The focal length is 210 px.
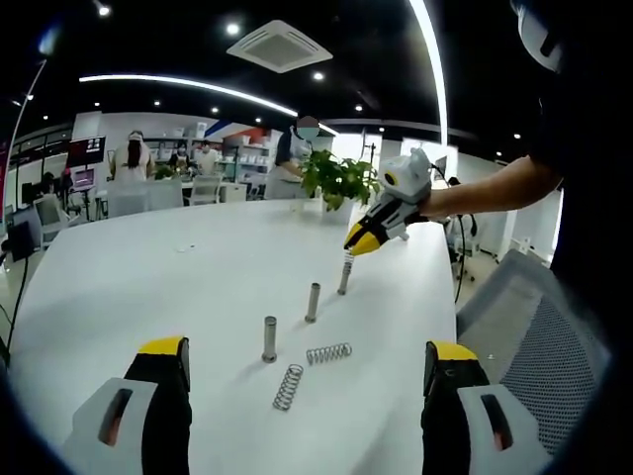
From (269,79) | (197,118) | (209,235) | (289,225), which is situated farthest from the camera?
(197,118)

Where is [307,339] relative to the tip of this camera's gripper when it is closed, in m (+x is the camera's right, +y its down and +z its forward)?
(-0.011, 0.059, 0.126)

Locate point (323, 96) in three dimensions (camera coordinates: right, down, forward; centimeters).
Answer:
(24.1, -325.2, 373.6)

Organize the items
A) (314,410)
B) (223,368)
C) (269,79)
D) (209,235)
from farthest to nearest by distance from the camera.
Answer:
(269,79)
(209,235)
(223,368)
(314,410)

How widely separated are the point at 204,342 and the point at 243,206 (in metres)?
1.026

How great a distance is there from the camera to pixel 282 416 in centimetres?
13.7

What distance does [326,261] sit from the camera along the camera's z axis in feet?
1.630

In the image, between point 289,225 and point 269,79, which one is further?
point 269,79

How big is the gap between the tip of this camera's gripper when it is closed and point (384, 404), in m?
0.124

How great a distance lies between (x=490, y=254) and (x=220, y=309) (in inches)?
234.23

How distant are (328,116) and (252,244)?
17.705 ft

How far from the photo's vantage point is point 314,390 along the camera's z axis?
0.170 meters

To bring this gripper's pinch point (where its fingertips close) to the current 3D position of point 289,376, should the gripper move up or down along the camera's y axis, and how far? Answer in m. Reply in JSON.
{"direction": "down", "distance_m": 0.071}

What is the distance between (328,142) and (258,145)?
2080mm

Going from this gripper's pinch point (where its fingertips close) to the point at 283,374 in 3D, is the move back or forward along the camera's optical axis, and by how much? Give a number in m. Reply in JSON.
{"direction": "forward", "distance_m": 0.070}

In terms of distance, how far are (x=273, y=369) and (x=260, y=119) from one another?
5.881 m

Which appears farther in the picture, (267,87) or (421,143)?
(421,143)

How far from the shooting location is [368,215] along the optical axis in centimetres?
35.0

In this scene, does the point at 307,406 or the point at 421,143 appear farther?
the point at 421,143

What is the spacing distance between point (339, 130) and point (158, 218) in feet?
18.752

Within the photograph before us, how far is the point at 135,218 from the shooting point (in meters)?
0.674

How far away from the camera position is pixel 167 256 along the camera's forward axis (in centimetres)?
39.6

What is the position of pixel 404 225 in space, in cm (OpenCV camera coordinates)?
(14.0, -3.1, 29.9)

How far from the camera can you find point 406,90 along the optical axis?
9.113 ft

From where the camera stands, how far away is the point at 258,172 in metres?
4.634

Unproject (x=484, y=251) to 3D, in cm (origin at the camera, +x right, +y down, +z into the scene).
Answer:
(426.5, 16.1, 392.7)

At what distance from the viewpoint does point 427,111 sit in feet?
10.662
